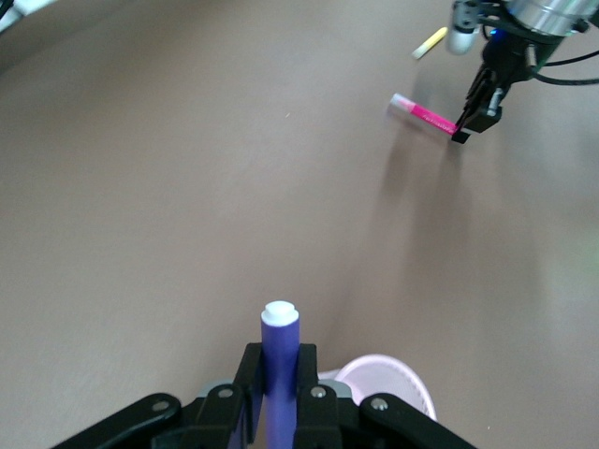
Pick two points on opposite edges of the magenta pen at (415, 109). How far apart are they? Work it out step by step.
Physical span ~ 11.0 cm
Edge pixels: (392, 98), (456, 130)
Span in pixels = sqrt((456 - 392)**2 + (130 - 98)**2) = 72 px
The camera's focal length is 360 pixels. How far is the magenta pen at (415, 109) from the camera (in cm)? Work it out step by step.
Depth = focal length * physical span / span in pixels = 360 * 11.0 / 72 = 55.0 cm
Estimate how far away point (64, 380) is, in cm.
27.9
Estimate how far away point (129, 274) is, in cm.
32.5
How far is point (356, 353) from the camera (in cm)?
36.6
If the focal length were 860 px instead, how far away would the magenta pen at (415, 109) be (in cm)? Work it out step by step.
Depth = focal length * physical span / span in pixels = 860 * 11.0 / 72 = 131.4 cm
